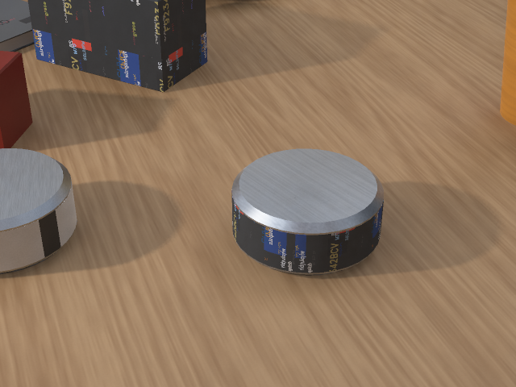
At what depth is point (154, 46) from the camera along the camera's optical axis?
629mm

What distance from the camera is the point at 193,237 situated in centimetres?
49.1

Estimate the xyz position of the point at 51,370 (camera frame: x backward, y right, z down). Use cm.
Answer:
(-40.1, -9.8, 8.3)

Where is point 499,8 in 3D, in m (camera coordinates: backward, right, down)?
(-0.798, 0.226, -0.173)

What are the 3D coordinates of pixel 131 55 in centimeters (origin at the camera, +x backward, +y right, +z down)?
(-64.5, -9.6, -10.5)

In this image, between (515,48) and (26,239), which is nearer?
(26,239)

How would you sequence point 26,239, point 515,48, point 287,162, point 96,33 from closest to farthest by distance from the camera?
point 26,239 → point 287,162 → point 515,48 → point 96,33

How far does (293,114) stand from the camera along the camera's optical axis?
0.619 m

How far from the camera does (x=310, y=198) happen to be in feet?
1.514

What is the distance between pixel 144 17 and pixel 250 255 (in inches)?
9.32

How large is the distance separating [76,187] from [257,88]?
0.182 meters

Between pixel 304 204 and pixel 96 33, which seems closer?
pixel 304 204

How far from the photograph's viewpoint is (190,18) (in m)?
0.653

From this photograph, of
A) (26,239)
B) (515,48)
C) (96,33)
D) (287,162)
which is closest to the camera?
(26,239)

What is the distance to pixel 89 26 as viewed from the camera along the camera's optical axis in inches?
25.62

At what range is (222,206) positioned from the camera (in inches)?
20.37

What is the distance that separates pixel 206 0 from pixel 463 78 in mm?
272

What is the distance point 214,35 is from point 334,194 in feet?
1.051

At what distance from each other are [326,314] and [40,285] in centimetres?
15.3

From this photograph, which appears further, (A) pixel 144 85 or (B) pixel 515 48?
(A) pixel 144 85

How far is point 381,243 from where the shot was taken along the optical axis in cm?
48.7

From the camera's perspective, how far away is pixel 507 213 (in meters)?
0.512

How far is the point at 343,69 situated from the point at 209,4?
0.608 ft
